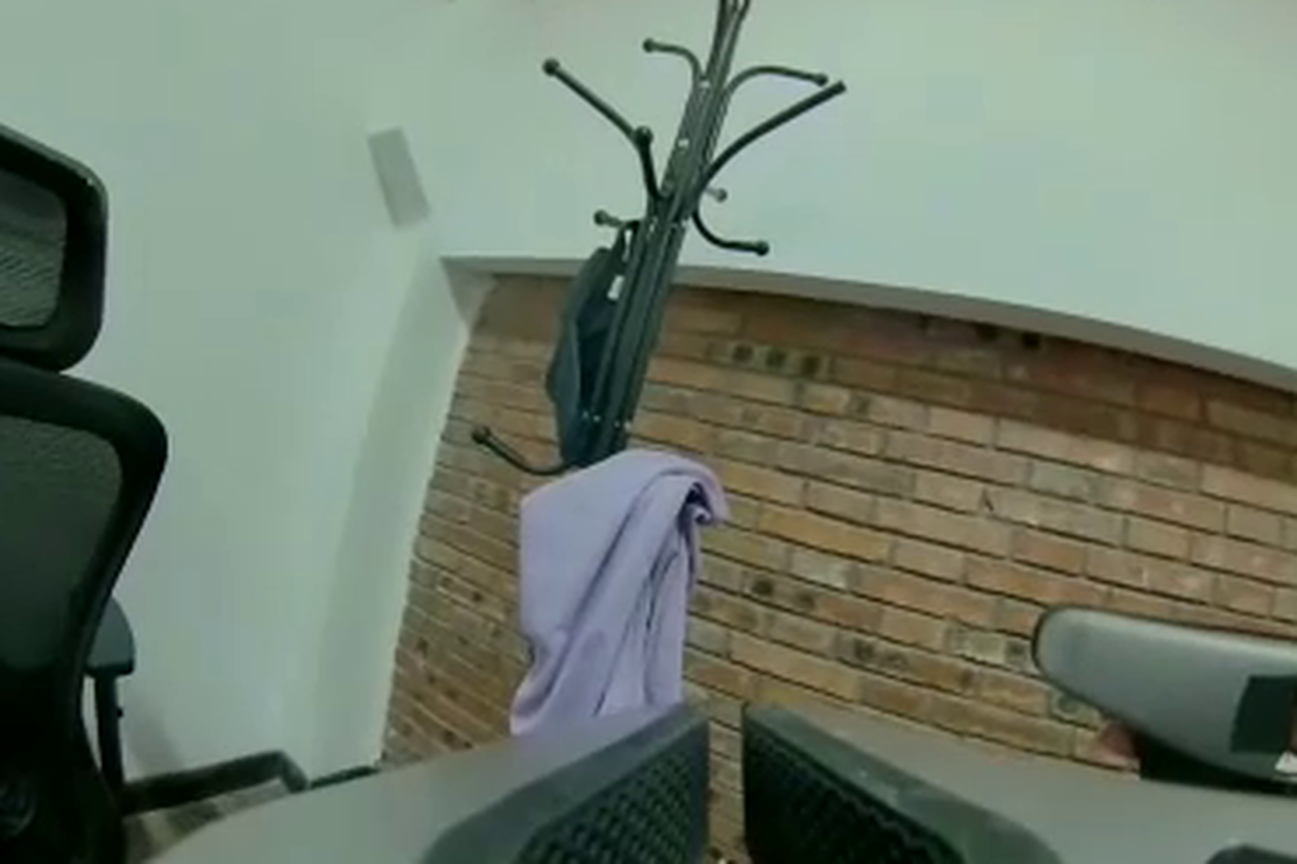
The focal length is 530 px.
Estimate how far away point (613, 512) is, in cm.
47.6
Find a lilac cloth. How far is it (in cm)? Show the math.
Pixel: (606, 543)
Edge pixels: (521, 588), (685, 596)
Size in the image = sqrt((685 - 521)^2 + (596 - 588)^2) = 164 px
True size ≈ 15.6 cm
Depth = focal length * true size / size in the image = 530 * 15.6 / 164 = 50.4 cm
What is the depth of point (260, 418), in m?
0.909
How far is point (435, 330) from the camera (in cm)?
115.4
